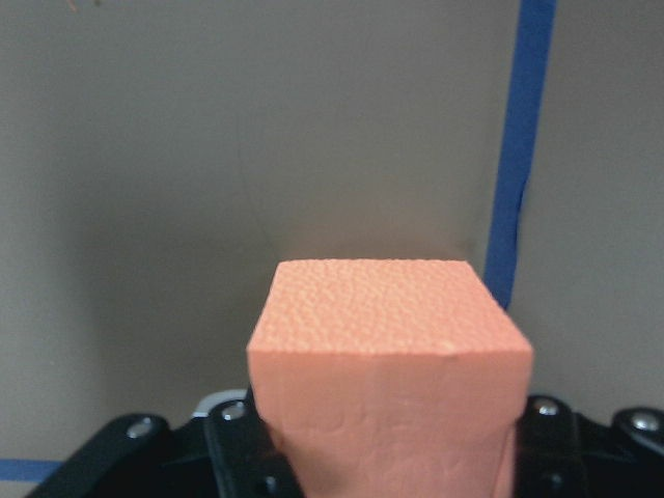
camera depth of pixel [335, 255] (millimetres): 159
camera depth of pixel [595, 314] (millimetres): 164
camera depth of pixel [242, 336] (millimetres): 168
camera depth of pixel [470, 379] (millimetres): 99
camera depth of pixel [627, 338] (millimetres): 166
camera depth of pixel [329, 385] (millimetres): 98
